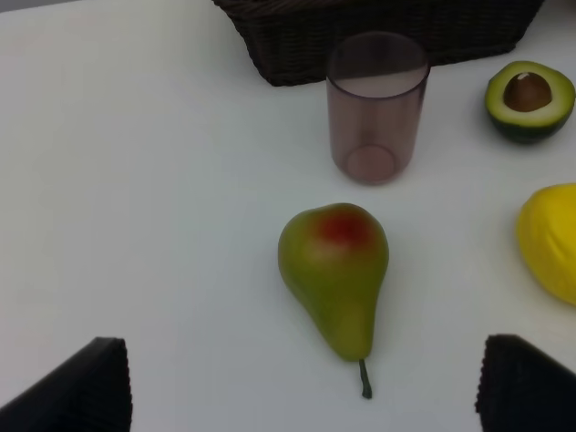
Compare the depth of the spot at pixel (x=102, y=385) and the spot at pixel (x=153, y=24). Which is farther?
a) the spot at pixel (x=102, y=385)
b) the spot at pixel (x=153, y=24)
b
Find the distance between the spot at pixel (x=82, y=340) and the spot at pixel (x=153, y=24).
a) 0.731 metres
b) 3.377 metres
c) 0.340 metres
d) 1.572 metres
c
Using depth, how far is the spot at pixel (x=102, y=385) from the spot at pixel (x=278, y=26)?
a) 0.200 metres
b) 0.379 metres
b
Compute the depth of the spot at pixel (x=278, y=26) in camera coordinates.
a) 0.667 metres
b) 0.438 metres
b
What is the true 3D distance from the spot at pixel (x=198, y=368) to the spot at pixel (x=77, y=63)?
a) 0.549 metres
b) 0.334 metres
b
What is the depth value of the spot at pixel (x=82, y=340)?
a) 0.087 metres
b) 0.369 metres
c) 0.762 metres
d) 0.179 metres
b
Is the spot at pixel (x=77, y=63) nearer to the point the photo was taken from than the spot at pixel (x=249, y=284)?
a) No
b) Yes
a
